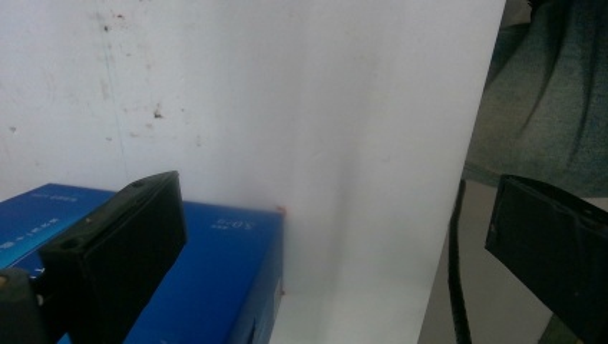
Along the viewing direction, how far away is the blue printed cardboard box at (208, 280)?
=> 0.20m
Which is further off, the spot at (426, 82) or the spot at (154, 146)?
=> the spot at (154, 146)
what depth is the spot at (86, 166) at
=> 0.30m
What distance separates the spot at (220, 195) from the camera?
=> 0.28m
The spot at (53, 20) and the spot at (95, 231): which of them is farther from the lens?
=> the spot at (53, 20)
Depth estimate for the spot at (214, 182), please.
=> 0.28m
